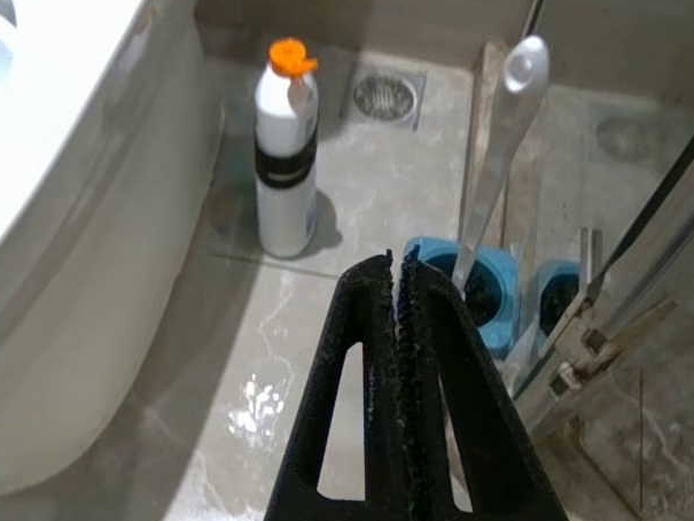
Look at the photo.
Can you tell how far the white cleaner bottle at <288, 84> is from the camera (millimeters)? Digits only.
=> 637
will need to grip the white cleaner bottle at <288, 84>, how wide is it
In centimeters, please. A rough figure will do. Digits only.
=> 6
